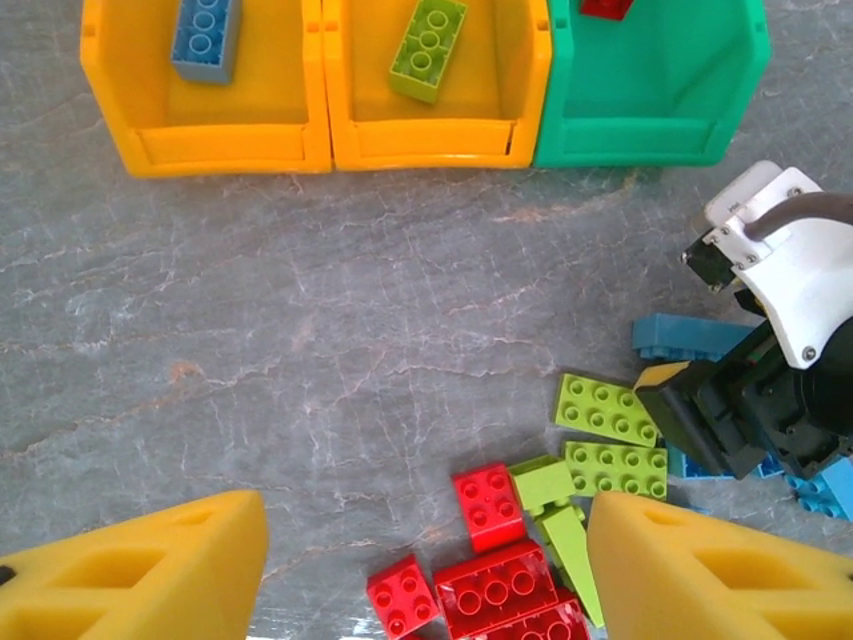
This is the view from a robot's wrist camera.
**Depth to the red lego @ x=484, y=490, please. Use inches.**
Approx. 11.8 inches.

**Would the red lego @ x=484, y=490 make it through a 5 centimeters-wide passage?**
Yes.

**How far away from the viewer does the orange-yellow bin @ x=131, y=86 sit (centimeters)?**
Approx. 29.4 centimeters.

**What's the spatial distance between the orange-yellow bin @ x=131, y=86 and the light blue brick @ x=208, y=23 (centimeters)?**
Approx. 7.5 centimeters.

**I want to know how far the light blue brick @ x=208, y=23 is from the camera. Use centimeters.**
Approx. 33.3 centimeters.

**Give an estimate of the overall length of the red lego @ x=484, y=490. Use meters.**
Approx. 0.045 meters.

